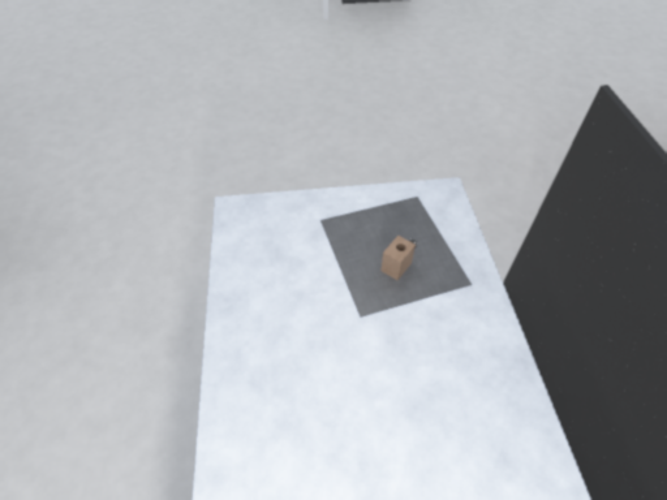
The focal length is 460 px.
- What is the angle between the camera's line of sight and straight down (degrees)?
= 38
